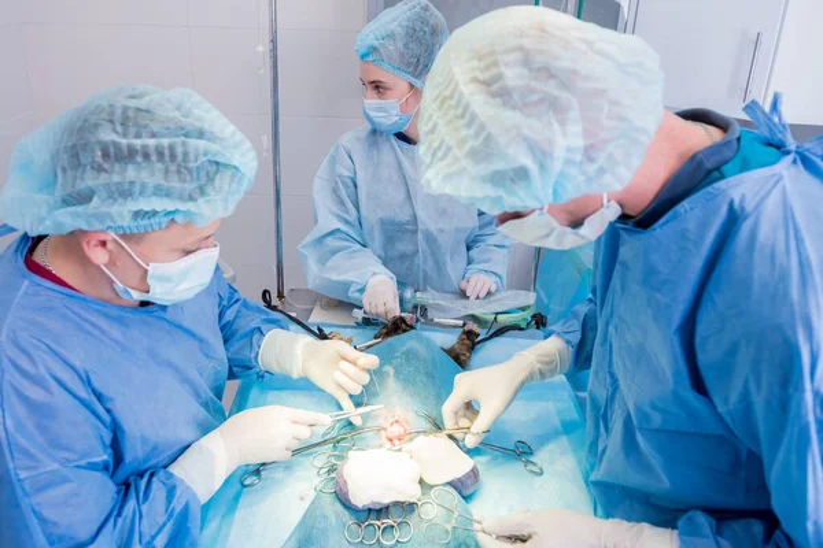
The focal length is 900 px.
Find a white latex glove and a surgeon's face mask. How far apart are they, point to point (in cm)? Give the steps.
White latex glove: at (244, 445), depth ≈ 116.7 cm
Surgeon's face mask: at (558, 233), depth ≈ 97.5 cm
Difference in the image plane ≈ 46.3 cm
Depth difference = 116.7 - 97.5 = 19.2 cm
Total distance = √(difference in the image plane² + depth difference²) = √(46.3² + 19.2²) = 50.1 cm
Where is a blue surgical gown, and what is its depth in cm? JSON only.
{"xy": [392, 225], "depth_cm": 168.4}
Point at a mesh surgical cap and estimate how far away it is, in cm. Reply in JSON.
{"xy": [538, 111], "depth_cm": 90.2}
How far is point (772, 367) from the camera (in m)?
0.876
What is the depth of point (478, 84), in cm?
92.0
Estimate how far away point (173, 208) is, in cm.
104.5
